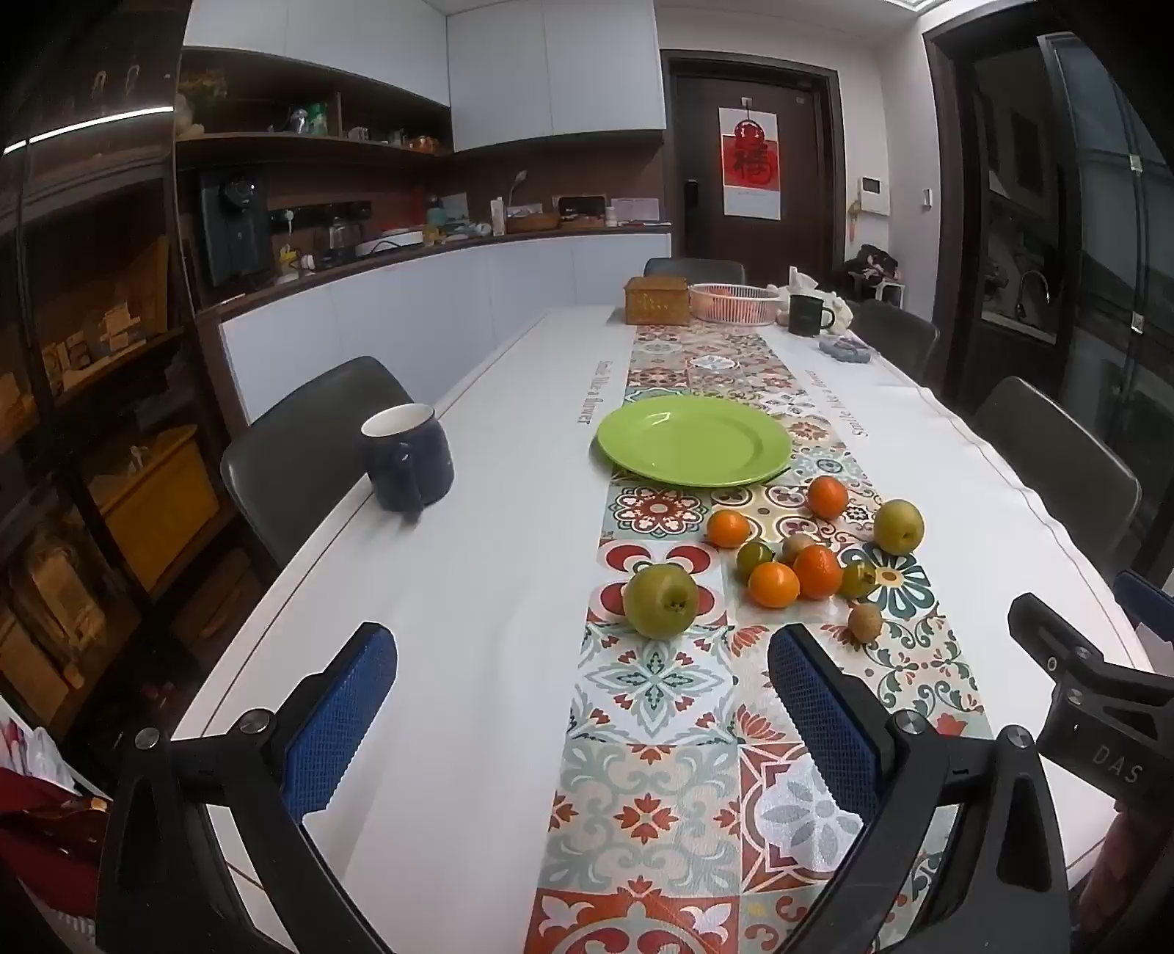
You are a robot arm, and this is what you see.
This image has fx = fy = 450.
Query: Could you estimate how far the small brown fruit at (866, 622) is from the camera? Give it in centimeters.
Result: 25.3 centimeters
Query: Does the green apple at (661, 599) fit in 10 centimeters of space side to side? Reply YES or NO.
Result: YES
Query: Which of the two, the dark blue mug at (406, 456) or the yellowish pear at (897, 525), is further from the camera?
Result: the dark blue mug
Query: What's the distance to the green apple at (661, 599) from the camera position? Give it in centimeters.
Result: 26.7 centimeters
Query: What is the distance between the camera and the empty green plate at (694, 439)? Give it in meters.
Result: 0.506 meters
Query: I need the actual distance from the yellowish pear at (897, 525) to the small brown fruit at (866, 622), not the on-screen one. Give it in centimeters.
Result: 10.7 centimeters
